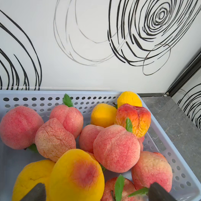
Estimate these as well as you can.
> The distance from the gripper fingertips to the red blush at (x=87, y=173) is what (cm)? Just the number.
5.3
